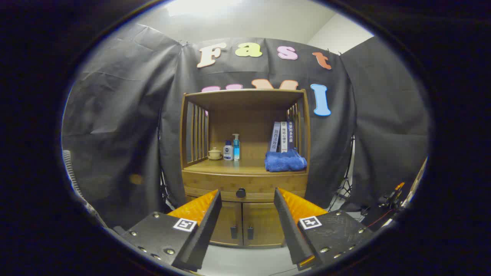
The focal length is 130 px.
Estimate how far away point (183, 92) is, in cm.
75.0
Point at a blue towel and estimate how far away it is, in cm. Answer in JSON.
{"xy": [287, 161], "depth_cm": 48.3}
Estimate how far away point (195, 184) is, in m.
0.481
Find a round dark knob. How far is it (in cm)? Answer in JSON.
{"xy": [241, 192], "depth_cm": 44.0}
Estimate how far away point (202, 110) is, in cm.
74.0
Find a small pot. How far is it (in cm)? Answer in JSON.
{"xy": [213, 153], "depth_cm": 75.0}
